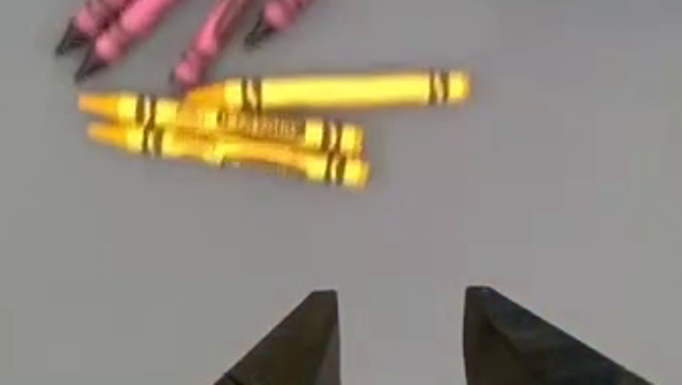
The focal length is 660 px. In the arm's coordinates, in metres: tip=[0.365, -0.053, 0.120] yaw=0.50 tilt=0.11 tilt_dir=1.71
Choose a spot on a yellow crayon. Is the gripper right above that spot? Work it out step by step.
Yellow crayon: pixel (227, 150)
Where the gripper would land: (351, 179)
Offset right in the picture ~ -0.041 m
Offset up in the picture ~ 0.010 m
Picture right, in the arm's axes = (cos(yaw), sin(yaw)) = (cos(0.50), sin(0.50)) = (0.878, 0.479)
Picture up, in the arm's axes = (-sin(yaw), cos(yaw)) = (-0.479, 0.878)
Move = offset right * picture right + offset up * picture up = -0.041 * (0.878, 0.479) + 0.010 * (-0.479, 0.878) = (-0.041, -0.011) m
Goal = tip + move = (0.365, -0.053) + (-0.041, -0.011) = (0.324, -0.064) m
Length of the move = sqrt((-0.041)**2 + (-0.011)**2) = 0.042 m
Lined up (within 0.02 m)? 0.042 >= 0.02, so no
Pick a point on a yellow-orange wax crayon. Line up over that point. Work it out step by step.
Yellow-orange wax crayon: pixel (326, 136)
Where the gripper would land: (351, 179)
Offset right in the picture ~ -0.009 m
Offset up in the picture ~ 0.014 m
Picture right, in the arm's axes = (cos(yaw), sin(yaw)) = (cos(0.50), sin(0.50)) = (0.878, 0.479)
Picture up, in the arm's axes = (-sin(yaw), cos(yaw)) = (-0.479, 0.878)
Move = offset right * picture right + offset up * picture up = -0.009 * (0.878, 0.479) + 0.014 * (-0.479, 0.878) = (-0.015, 0.008) m
Goal = tip + move = (0.365, -0.053) + (-0.015, 0.008) = (0.350, -0.045) m
Length of the move = sqrt((-0.015)**2 + 0.008**2) = 0.017 m
Lined up before moving (within 0.02 m)? 0.017 < 0.02, so yes
